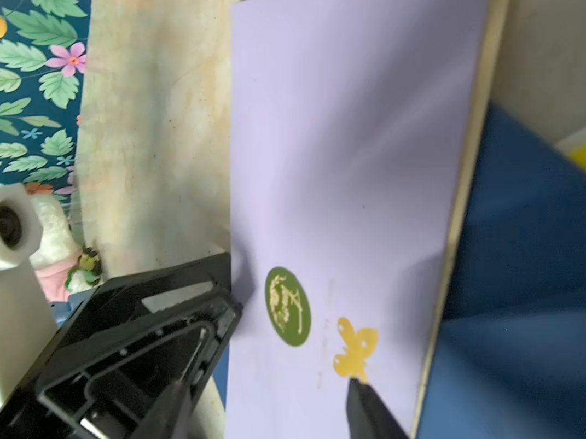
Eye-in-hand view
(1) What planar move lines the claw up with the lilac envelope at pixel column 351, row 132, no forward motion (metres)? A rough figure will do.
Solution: Approximately 0.03 meters to the right and 0.05 meters up.
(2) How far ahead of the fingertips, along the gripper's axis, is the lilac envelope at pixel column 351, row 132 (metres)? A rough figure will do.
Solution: That'd be 0.05 meters.
